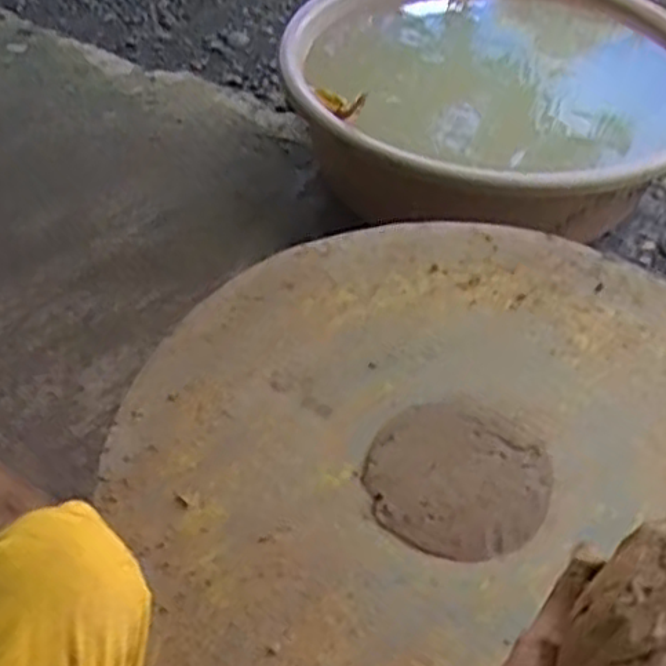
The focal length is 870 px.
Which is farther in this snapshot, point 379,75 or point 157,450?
point 379,75

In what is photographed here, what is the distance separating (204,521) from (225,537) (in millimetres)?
19

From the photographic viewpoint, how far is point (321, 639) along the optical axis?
508mm

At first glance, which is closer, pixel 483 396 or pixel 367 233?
pixel 483 396

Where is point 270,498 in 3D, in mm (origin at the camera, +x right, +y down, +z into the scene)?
(-41, 108, 566)

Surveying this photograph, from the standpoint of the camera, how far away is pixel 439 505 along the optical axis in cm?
56.2

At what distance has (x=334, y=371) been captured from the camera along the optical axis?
63.8 centimetres

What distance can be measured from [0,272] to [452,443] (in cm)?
82.5

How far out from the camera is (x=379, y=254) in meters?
0.715

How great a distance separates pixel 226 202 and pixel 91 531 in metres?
0.903

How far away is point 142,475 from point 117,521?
3.8 centimetres

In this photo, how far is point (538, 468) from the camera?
58.2 centimetres

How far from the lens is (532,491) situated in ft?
1.867

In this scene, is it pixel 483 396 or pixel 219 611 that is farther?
pixel 483 396

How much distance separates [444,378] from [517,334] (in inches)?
2.69

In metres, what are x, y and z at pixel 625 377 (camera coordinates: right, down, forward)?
(0.206, 0.032, 0.629)

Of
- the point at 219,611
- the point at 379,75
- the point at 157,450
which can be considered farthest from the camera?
the point at 379,75

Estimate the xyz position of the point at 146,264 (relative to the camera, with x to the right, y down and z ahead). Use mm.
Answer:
(-258, -95, 1203)

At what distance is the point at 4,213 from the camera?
1.259m

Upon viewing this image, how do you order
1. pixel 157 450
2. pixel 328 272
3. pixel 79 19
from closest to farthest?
pixel 157 450, pixel 328 272, pixel 79 19

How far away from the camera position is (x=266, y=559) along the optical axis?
541mm

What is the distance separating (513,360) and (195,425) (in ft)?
0.768

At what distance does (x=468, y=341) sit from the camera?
0.652m
